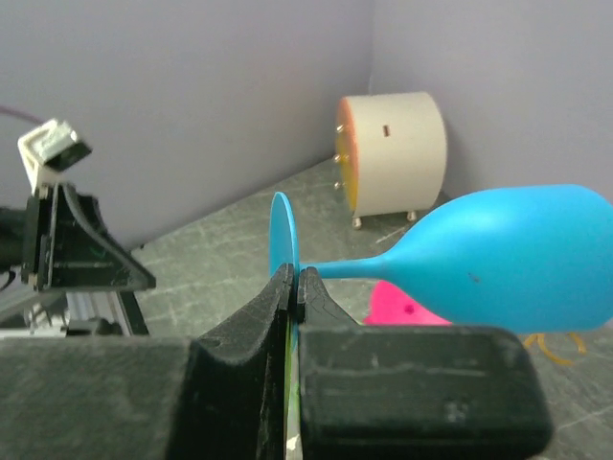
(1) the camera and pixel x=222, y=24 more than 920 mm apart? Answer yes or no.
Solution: No
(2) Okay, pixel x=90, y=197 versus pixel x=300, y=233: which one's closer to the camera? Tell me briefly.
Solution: I'd say pixel x=90, y=197.
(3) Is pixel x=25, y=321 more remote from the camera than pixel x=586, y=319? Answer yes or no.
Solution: Yes
